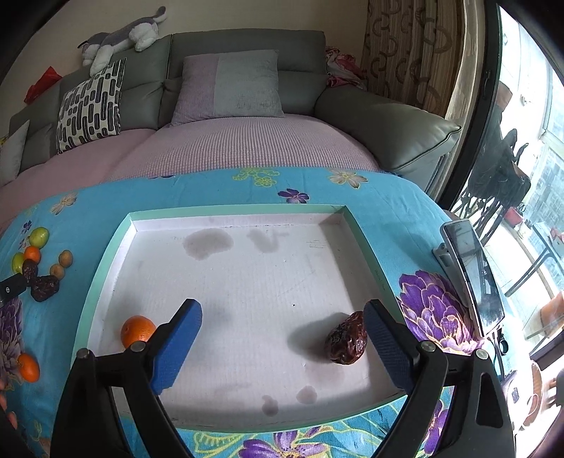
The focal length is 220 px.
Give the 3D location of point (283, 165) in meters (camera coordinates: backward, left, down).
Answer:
(-0.438, -0.005, -0.164)

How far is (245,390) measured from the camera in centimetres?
14.0

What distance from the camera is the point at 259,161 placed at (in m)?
0.434

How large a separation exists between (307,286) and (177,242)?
163 mm

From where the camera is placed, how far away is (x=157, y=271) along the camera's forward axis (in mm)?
211

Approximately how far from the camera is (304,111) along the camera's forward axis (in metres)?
0.833

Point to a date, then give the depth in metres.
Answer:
(345, 337), 0.148 metres

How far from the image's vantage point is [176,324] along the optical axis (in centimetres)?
8.4

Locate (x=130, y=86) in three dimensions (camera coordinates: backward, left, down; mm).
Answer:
(-638, 722, -749)

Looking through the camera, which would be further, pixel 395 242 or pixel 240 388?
pixel 395 242

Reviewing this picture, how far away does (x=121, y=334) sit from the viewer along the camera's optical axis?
0.133 metres

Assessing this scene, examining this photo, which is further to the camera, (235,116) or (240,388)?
(235,116)

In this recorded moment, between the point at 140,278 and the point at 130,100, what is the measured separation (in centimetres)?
97.2

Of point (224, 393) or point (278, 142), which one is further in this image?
point (278, 142)

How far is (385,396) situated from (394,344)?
119 millimetres

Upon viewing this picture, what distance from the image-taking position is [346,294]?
0.697 ft

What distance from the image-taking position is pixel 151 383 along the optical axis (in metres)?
0.053

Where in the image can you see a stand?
[451,264]

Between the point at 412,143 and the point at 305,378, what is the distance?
57.5cm
